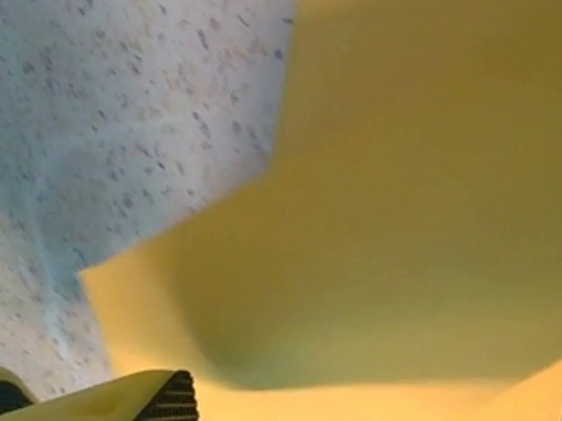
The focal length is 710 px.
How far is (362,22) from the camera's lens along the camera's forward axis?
9.6cm

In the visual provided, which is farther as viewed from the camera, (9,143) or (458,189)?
(9,143)

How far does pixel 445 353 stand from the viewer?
0.307ft

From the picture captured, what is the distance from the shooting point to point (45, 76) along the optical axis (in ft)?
0.581

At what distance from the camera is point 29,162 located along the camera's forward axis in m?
0.202

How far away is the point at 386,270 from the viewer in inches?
3.72

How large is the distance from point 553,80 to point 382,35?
1.11 inches

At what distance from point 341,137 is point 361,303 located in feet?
0.077

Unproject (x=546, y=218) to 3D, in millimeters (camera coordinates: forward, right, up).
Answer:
(78, 30, -1)

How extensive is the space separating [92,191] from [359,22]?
0.103m

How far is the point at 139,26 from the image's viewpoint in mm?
140

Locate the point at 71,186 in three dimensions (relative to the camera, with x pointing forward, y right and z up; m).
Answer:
(0.188, -0.053, 0.007)

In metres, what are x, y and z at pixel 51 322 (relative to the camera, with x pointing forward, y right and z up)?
(0.233, -0.070, -0.034)

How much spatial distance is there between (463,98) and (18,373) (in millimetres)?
237

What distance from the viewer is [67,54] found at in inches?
6.52

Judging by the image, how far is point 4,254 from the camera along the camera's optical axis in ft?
0.799

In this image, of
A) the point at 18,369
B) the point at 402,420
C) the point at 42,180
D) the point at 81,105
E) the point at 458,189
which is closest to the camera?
the point at 458,189

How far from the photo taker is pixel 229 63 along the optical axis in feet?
0.405

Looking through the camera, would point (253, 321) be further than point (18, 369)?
No

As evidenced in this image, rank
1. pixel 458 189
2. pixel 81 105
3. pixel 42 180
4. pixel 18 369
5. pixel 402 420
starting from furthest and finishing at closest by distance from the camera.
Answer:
pixel 18 369
pixel 42 180
pixel 81 105
pixel 402 420
pixel 458 189

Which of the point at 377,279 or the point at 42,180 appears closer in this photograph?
the point at 377,279

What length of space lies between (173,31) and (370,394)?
74 millimetres
